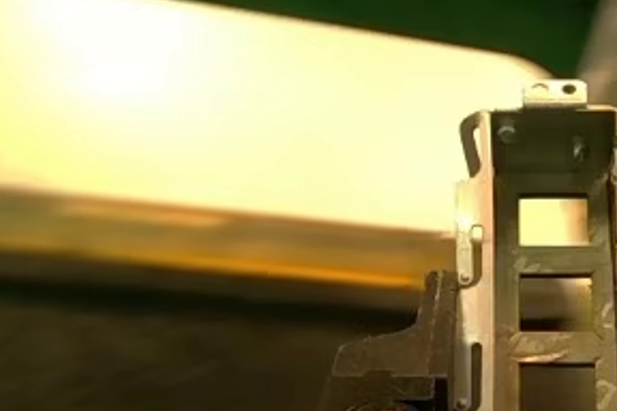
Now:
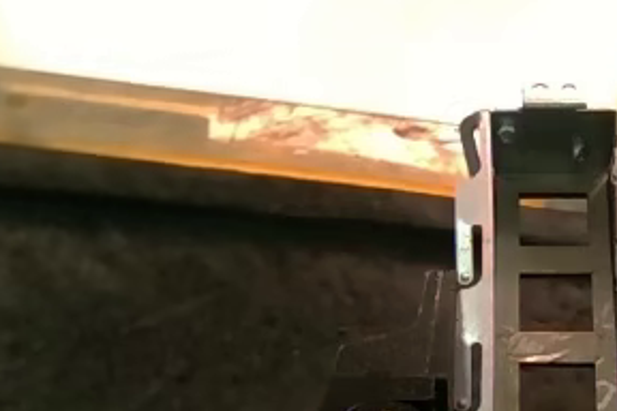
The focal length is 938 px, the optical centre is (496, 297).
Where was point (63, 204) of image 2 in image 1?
[93, 299]
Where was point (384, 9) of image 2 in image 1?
[339, 125]
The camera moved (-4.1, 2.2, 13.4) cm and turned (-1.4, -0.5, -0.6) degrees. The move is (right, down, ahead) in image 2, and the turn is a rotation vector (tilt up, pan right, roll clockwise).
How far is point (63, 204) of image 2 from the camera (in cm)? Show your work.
In image 1: (93, 299)
Lens distortion: small
Corrected for the turn = (93, 299) rotated by (1.4, 0.5, 0.6) degrees = (103, 272)
Disparity in y = 272 - 204 = 68 px
Pixels from centre = 272 - 297 = -25 px
Depth = (focal length * move down - pixels from centre * move ahead) / disparity = (938 * 2.2 - (-25) * 13.4) / 68 = (2063.6 - (-335)) / 68 = 2398.6 / 68 = 35.3 cm
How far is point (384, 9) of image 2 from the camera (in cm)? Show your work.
In image 1: (339, 125)
Lens distortion: small
Corrected for the turn = (339, 125) rotated by (1.4, 0.5, 0.6) degrees = (349, 100)
Disparity in y = 100 - 9 = 91 px
Pixels from centre = 100 - 297 = -197 px
Depth = (focal length * move down - pixels from centre * move ahead) / disparity = (938 * 2.2 - (-197) * 13.4) / 91 = (2063.6 - (-2639.8)) / 91 = 4703.4 / 91 = 51.7 cm
